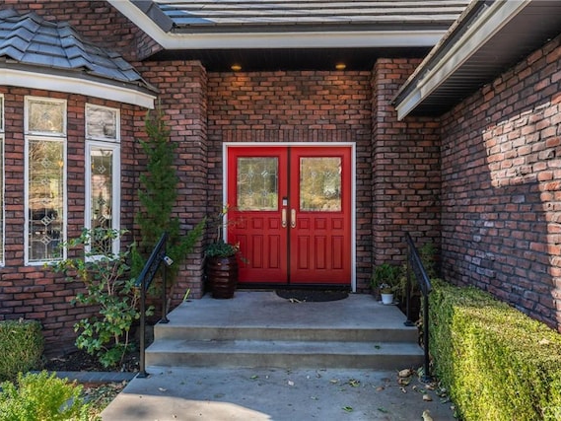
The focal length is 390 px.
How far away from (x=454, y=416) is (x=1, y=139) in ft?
17.0

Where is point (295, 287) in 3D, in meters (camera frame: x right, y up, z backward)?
(0.22, -1.15, -5.75)

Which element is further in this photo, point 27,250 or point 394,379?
point 27,250

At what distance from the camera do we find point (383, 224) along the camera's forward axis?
514 centimetres

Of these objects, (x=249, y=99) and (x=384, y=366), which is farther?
(x=249, y=99)

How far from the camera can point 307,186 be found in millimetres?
5796

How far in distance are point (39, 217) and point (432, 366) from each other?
4458 millimetres

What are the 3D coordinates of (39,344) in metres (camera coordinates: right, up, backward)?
(-2.61, -1.45, -4.18)

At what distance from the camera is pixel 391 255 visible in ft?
16.8

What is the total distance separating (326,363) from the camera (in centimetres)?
373

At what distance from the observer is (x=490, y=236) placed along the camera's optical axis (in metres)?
3.76

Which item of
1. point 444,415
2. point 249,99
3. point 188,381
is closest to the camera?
point 444,415

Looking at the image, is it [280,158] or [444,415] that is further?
[280,158]

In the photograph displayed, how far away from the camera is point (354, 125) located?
5553 mm

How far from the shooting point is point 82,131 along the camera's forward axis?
15.2 ft

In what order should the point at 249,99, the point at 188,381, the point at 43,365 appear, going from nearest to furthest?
the point at 188,381 < the point at 43,365 < the point at 249,99

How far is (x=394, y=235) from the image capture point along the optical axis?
16.9 feet

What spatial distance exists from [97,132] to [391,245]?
13.3 feet

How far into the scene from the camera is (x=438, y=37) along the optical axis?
4.67 meters

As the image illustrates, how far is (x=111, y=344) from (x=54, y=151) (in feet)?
7.80

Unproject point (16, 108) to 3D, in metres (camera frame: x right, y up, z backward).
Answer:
(-2.93, 1.13, -4.28)

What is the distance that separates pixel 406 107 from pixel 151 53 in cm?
333

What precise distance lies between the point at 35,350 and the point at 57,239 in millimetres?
1223
